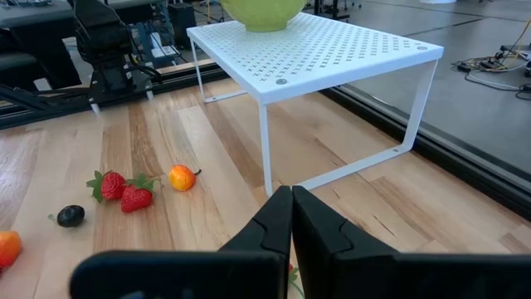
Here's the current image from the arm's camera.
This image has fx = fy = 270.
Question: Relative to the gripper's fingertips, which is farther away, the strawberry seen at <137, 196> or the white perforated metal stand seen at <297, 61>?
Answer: the strawberry

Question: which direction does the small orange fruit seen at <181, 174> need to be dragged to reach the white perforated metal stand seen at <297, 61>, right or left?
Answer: right

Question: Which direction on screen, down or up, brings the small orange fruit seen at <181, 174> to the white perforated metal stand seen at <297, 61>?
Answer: up

